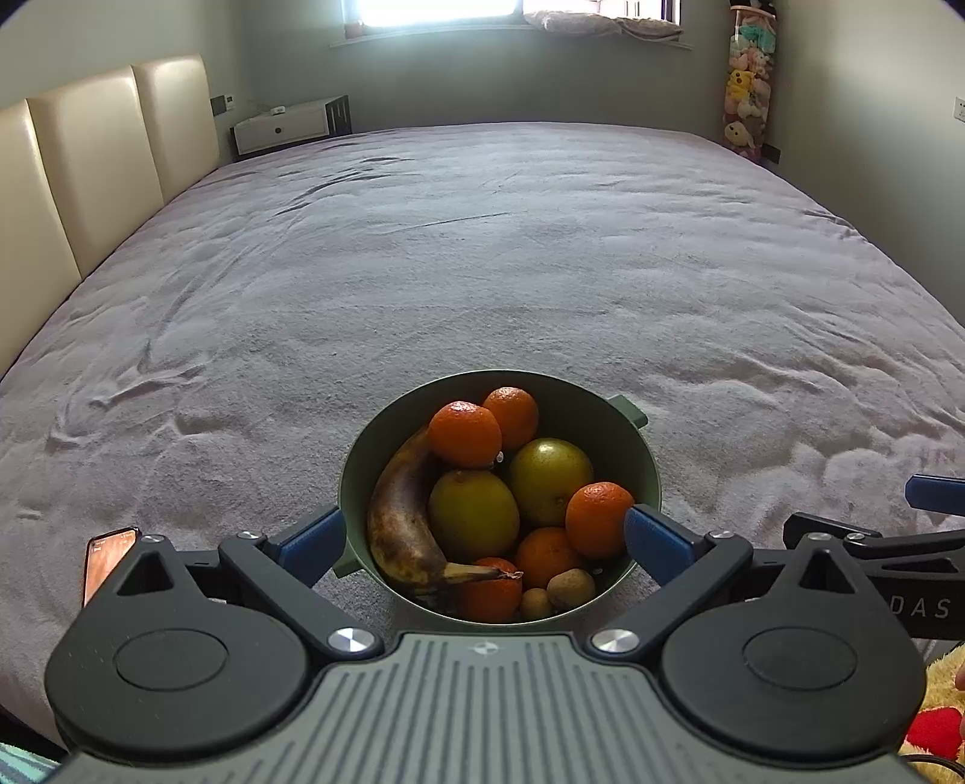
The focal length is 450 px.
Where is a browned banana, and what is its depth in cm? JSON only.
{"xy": [403, 548], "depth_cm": 24.4}
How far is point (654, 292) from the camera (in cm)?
53.3
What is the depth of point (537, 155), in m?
1.022
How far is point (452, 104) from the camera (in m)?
1.883
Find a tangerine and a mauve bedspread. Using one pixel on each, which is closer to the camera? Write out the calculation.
Tangerine: pixel (464, 431), depth ≈ 28.4 cm
Mauve bedspread: pixel (196, 398), depth ≈ 42.8 cm
Comparison: 28.4 < 42.8
Closer: tangerine
